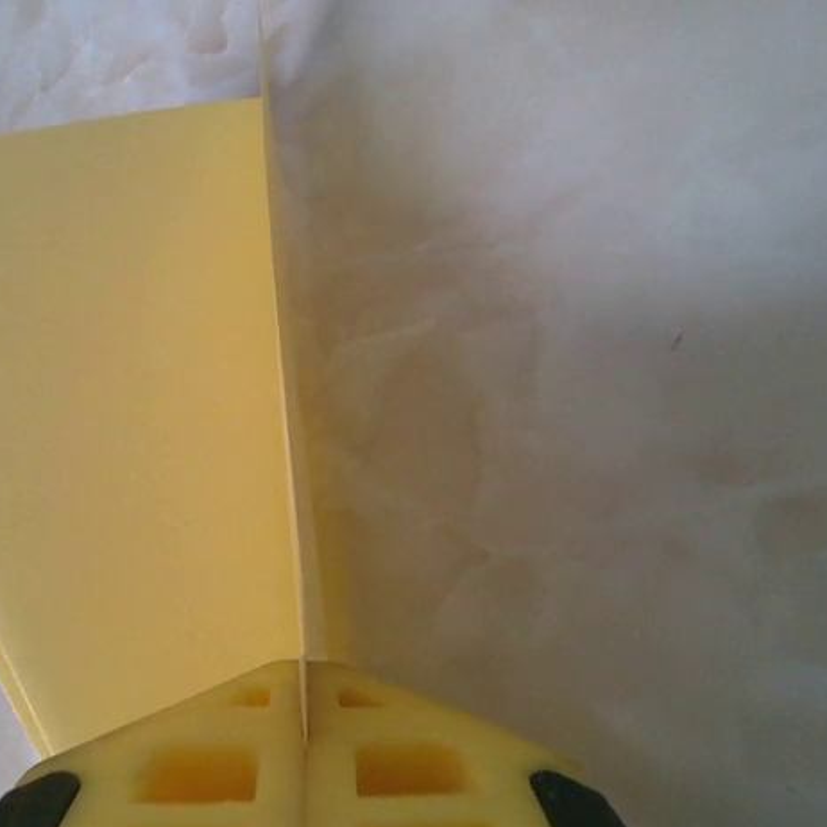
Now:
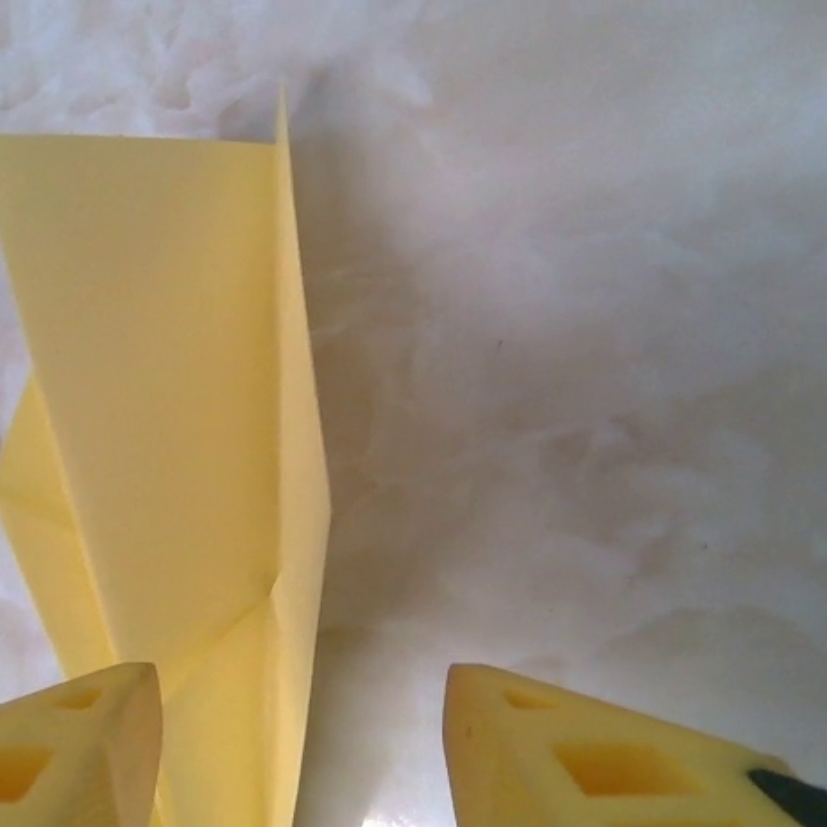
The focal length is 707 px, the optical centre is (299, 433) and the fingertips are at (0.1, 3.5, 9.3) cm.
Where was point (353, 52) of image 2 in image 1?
out of view
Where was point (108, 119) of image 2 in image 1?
[141, 81]
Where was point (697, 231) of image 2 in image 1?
out of view
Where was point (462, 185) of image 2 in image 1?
[603, 91]
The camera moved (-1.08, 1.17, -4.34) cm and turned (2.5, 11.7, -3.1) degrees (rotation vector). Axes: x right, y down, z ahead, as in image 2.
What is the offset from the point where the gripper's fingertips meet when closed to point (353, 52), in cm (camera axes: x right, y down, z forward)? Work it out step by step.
In image 1: out of view, so can't triangulate
Depth: about 15.8 cm
Right of the camera = (x - centre x) * depth / focal length = (353 - 299) * 15.8 / 707 = 1.2 cm
Down from the camera = (y - centre y) * depth / focal length = (52 - 433) * 15.8 / 707 = -8.5 cm
Offset = (right, down, depth) - fingertips = (1.2, -8.5, 15.8) - (0.1, 3.5, 9.3) = (1.1, -12.0, 6.5) cm
Between the fingers? no
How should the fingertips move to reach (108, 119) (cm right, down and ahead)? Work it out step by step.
In image 1: (141, 81)
Lens distortion: small
With the camera's turn undone = (141, 81) rotated by (-2.5, -11.7, 3.1) degrees = (5, 85)
Parallax in x = 5 - 108 = -103 px
Pixels from centre = 5 - 299 = -294 px
Depth = (focal length * move right - pixels from centre * move ahead) / parallax = (707 * (-1.08) - (-294) * (-4.34)) / (-103) = (-763.56 - 1275.96) / (-103) = -2039.52 / (-103) = 19.8 cm
Right of the camera = (x - centre x) * depth / focal length = (108 - 299) * 19.8 / 707 = -5.3 cm
Down from the camera = (y - centre y) * depth / focal length = (119 - 433) * 19.8 / 707 = -8.8 cm
Offset = (right, down, depth) - fingertips = (-5.3, -8.8, 19.8) - (0.1, 3.5, 9.3) = (-5.4, -12.3, 10.5) cm
Between the fingers? no
